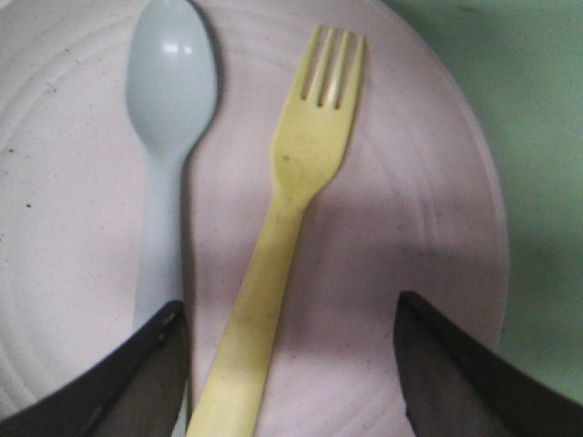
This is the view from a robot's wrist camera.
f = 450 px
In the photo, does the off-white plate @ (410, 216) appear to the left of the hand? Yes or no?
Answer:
No
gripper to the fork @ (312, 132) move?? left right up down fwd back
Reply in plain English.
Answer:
Head 0.5 centimeters to the right, 4.1 centimeters up and 5.6 centimeters forward.
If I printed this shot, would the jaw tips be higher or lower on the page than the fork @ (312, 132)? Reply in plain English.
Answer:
The jaw tips are lower in the shot.
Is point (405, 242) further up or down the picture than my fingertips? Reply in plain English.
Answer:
Point (405, 242) is further up in the picture.
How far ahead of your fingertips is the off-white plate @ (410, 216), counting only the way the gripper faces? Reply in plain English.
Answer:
The off-white plate @ (410, 216): 4.8 centimeters.
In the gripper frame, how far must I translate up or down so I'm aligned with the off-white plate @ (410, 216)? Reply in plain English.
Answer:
About 1.3 centimeters up.
